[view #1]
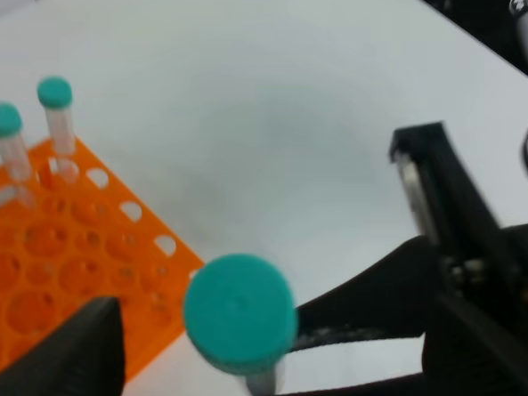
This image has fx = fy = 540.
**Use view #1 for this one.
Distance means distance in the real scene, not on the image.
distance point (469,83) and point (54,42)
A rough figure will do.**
Around 17 inches.

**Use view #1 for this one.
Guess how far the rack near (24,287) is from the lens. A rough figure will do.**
13 inches.

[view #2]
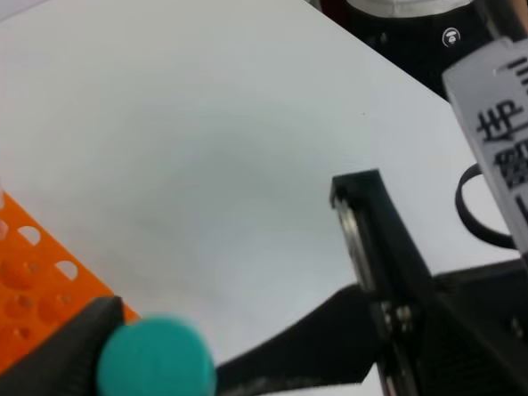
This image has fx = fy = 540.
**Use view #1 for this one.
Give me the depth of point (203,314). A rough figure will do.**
Its depth is about 4 inches.

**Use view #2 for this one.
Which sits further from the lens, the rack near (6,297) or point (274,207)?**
The more distant is point (274,207).

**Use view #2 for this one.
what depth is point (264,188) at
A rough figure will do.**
I'd say 19 inches.

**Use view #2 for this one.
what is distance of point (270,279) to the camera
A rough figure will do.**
17 inches, roughly.

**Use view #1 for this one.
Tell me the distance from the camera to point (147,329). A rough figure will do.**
Estimated at 14 inches.

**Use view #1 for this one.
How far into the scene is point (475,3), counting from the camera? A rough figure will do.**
Roughly 41 inches.

